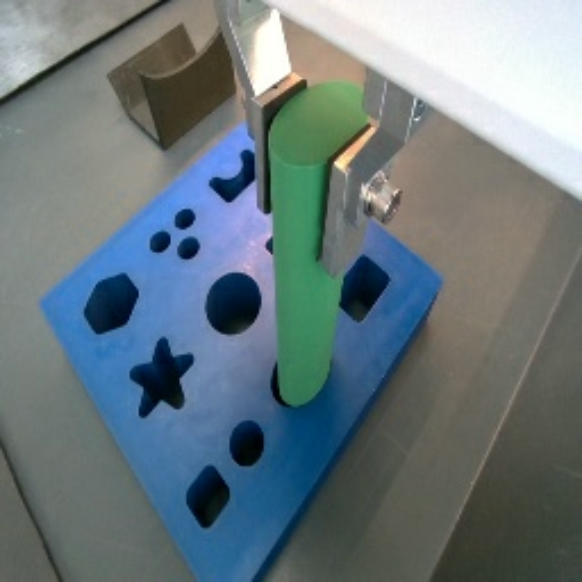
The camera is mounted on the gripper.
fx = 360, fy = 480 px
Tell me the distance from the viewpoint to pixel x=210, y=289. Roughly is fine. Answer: 28 cm from the camera.
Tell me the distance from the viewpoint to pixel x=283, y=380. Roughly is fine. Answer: 22 cm from the camera.
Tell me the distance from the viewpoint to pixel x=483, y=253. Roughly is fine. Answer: 34 cm from the camera.
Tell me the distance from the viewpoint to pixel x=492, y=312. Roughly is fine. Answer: 32 cm from the camera.
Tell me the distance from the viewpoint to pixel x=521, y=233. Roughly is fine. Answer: 35 cm from the camera.
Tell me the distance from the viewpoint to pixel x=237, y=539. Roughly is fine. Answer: 20 cm from the camera.
